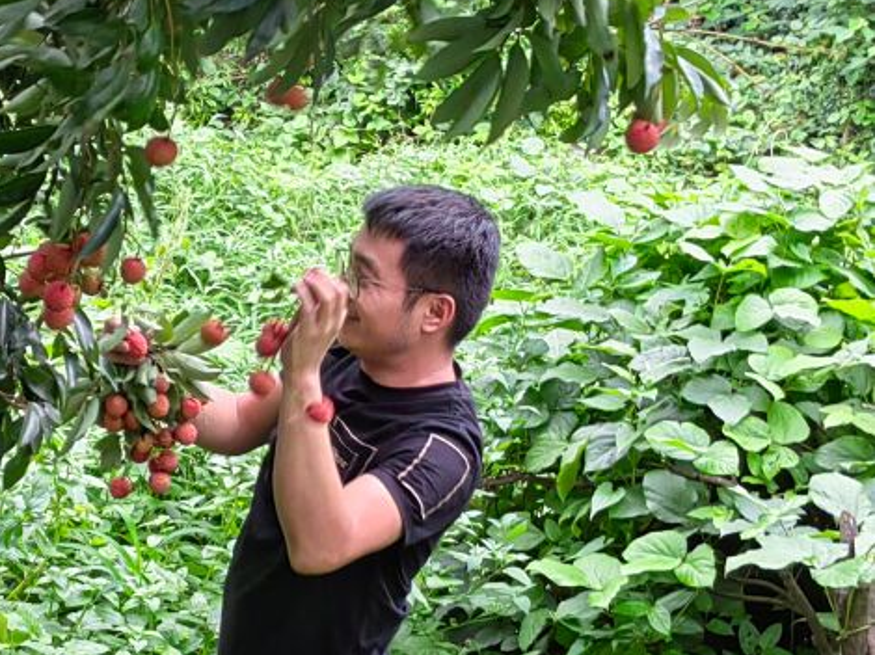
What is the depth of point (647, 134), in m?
1.496
